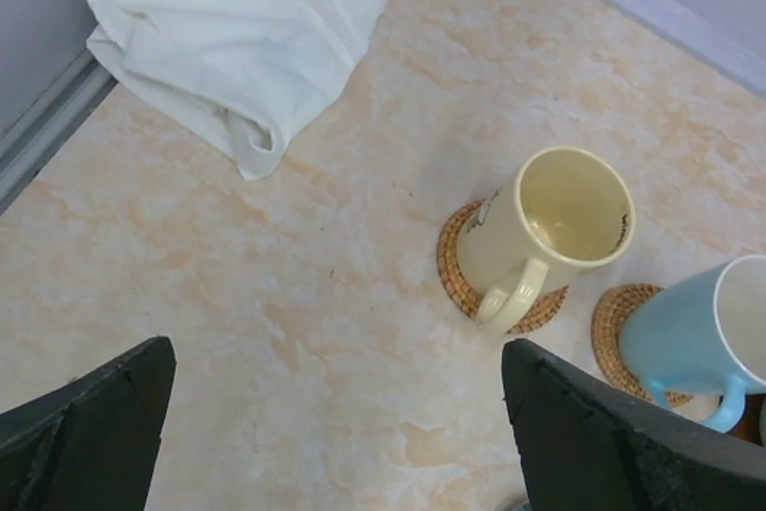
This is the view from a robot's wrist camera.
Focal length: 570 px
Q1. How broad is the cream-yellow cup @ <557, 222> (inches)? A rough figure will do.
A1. About 3 in, judging by the image.

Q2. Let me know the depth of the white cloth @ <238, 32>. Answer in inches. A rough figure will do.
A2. Looks like 17 in.

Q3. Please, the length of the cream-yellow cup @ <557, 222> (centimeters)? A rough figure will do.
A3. Around 12 cm long.

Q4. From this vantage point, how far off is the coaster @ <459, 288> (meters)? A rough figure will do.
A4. About 0.42 m.

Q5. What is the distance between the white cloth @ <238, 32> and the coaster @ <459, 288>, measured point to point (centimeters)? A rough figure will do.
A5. About 25 cm, straight-line.

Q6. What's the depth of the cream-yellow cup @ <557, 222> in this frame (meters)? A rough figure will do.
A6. The cream-yellow cup @ <557, 222> sits about 0.42 m away.

